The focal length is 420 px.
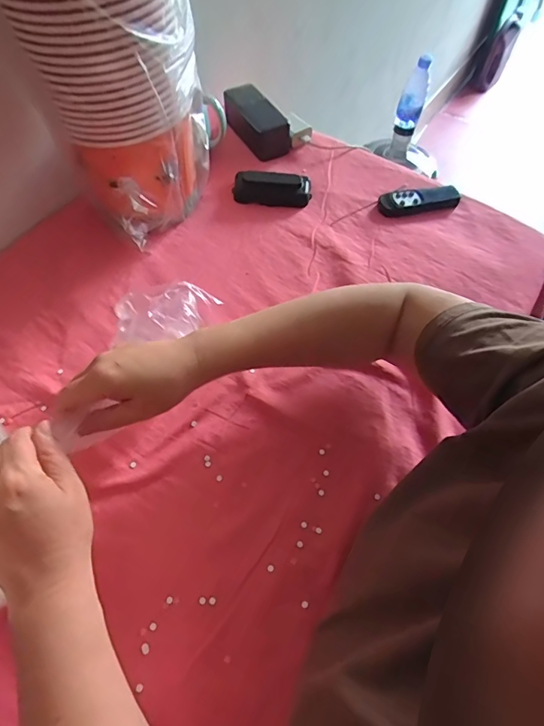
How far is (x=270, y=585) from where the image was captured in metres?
0.353

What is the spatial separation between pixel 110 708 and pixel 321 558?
18.2 cm

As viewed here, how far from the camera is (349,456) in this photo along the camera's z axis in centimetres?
41.2

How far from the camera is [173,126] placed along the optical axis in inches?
17.68

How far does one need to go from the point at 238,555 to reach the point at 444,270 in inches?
16.26

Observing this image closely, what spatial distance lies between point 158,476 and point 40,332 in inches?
8.89

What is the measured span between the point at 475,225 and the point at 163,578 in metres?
0.583

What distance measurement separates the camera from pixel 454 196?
597 mm

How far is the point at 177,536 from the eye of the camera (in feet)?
1.219

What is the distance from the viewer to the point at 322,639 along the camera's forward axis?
0.288 m

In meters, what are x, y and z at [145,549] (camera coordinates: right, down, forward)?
(-0.110, 0.162, 0.364)

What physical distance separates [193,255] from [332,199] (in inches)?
8.74

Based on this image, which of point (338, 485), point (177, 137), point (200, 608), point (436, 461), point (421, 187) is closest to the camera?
point (436, 461)

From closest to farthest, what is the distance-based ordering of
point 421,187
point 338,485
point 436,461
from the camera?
point 436,461 < point 338,485 < point 421,187

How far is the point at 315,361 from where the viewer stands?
15.91 inches

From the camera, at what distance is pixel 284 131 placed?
627 mm

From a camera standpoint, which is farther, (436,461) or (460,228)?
(460,228)

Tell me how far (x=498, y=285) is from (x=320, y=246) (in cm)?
23.1

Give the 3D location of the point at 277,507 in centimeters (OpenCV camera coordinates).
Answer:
(0.5, 13.3, 38.6)

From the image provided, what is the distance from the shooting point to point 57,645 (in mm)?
258

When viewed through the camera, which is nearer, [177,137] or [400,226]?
[177,137]

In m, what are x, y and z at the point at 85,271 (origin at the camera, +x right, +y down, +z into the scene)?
(-0.233, -0.114, 0.524)

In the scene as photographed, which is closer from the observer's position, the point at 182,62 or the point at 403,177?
the point at 182,62
